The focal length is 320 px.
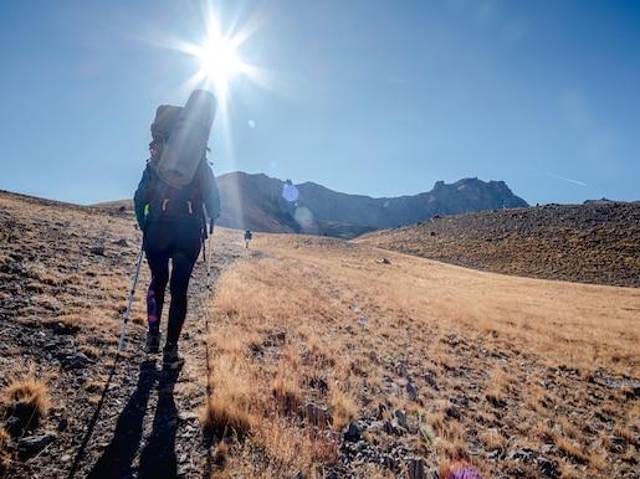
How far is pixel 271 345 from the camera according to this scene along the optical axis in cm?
667

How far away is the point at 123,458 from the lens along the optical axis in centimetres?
284

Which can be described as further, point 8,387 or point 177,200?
point 177,200

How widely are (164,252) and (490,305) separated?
21.4 m

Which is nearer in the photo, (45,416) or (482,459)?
(45,416)

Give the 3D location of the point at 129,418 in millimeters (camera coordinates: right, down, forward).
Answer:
(-2106, 1988, 3411)

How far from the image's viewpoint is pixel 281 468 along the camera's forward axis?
3005mm

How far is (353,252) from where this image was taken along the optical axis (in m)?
55.3

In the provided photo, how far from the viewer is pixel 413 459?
3.72 meters

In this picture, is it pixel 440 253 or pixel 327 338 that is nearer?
pixel 327 338

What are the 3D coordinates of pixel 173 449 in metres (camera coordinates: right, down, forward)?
(-1.45, 2.08, 3.06)

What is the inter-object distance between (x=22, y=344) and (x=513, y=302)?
28151mm

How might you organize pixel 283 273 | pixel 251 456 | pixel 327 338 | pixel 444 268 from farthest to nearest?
pixel 444 268, pixel 283 273, pixel 327 338, pixel 251 456

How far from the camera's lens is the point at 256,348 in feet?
20.6

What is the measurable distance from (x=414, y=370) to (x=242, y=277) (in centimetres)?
922

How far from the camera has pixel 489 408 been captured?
5.92 metres

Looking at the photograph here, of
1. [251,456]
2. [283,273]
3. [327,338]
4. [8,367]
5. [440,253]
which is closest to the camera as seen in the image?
[251,456]

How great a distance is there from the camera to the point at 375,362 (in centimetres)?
705

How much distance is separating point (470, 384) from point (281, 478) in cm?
563

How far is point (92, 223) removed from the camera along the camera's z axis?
24.0 metres

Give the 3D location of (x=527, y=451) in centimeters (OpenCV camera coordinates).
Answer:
(297, 305, 463)

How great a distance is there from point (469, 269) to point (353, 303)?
152 ft

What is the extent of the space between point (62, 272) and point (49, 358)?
5.58m
